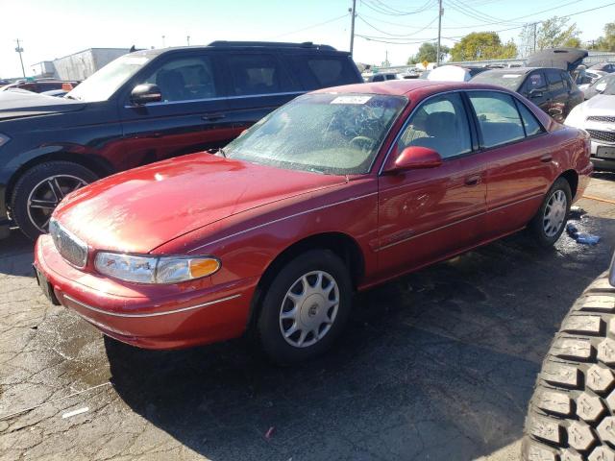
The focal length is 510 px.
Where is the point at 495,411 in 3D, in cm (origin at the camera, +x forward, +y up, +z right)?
(259, -93, 96)

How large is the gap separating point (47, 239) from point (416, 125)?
2590 millimetres

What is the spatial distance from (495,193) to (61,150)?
3980 millimetres

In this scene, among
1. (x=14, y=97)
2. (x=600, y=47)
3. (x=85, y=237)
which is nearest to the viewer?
(x=85, y=237)

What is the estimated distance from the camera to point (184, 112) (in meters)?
5.52

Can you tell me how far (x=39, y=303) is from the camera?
3863 mm

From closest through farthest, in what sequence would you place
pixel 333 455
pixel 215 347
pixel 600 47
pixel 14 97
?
pixel 333 455
pixel 215 347
pixel 14 97
pixel 600 47

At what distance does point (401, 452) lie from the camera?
2.33 metres

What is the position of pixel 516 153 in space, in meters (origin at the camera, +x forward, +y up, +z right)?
(4.12, 0.63, 1.70)

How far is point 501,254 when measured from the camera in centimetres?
471

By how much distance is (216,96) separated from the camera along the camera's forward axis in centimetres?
578

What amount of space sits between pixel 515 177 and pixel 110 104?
3.93 m

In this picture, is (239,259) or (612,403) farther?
(239,259)

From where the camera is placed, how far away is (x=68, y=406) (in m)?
2.69

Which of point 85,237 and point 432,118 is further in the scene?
point 432,118

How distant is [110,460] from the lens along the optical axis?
232 centimetres

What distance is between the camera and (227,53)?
587 cm

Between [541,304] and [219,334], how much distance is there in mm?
2435

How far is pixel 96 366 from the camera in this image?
9.96 ft

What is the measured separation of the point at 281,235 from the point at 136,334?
34.3 inches

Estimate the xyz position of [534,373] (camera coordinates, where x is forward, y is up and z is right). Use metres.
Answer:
(2.90, -0.82, 1.30)

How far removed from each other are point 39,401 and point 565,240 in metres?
4.82

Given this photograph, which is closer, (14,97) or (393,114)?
(393,114)
